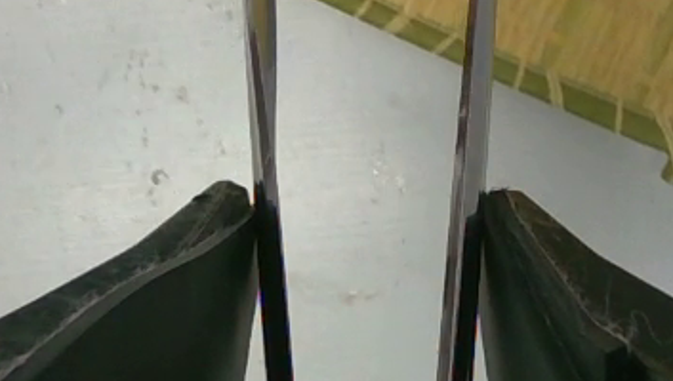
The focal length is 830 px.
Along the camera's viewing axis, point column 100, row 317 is 84 mm out.
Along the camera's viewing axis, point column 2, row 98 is 324 mm out.
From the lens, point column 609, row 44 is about 291 mm away.
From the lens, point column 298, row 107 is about 317 mm away.
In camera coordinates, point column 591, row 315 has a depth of 85 mm.
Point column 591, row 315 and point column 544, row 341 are 8 mm apart.
